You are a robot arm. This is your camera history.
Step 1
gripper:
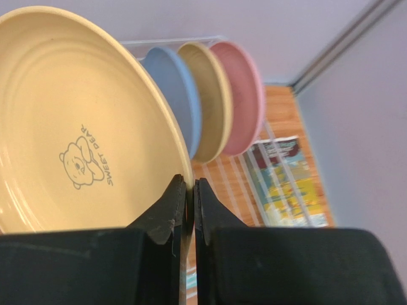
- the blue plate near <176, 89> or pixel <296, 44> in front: the blue plate near <176, 89>
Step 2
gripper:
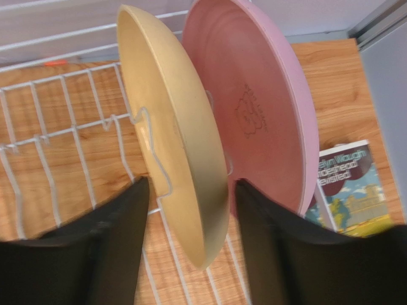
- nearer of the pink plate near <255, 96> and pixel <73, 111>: the pink plate near <255, 96>
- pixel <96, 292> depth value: 7 centimeters
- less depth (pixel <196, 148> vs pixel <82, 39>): pixel <196, 148>
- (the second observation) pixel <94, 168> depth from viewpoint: 30 centimeters
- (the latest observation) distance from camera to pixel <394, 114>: 41 centimeters
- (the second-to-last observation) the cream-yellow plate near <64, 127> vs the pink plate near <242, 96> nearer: the cream-yellow plate
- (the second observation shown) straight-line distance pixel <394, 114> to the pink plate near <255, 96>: 33 centimeters
